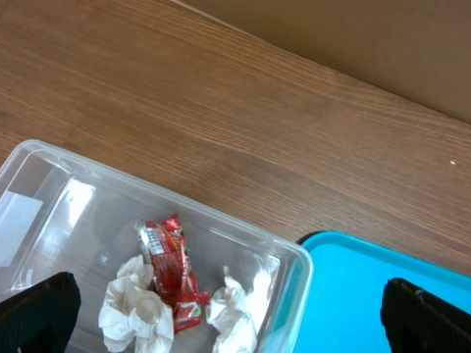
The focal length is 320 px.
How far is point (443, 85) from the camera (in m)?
0.403
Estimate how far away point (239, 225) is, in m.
0.301
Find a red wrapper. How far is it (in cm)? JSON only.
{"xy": [164, 245], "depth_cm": 36.0}
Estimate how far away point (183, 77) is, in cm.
45.8
